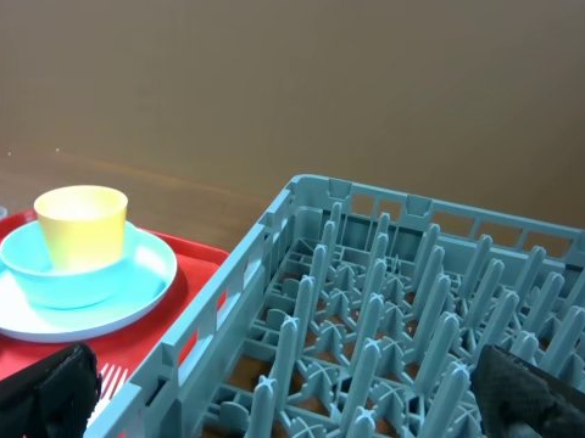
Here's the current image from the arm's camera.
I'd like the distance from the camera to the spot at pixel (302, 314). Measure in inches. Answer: 12.4
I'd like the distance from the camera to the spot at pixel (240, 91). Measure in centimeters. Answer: 59.4
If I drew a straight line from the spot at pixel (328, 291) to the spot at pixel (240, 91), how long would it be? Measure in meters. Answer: 0.338
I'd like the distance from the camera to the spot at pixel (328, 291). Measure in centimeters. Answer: 42.8
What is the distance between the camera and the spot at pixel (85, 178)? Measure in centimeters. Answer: 63.4
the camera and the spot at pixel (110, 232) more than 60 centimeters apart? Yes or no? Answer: No.
